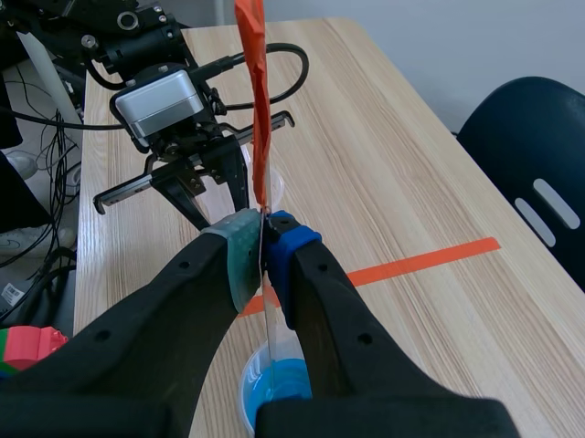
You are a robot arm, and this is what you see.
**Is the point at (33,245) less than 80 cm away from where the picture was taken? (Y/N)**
N

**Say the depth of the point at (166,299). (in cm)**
7.4 cm

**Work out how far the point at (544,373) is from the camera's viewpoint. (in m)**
0.388 m

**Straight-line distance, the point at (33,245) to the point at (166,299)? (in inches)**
52.3 in

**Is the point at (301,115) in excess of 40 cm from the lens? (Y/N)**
Y

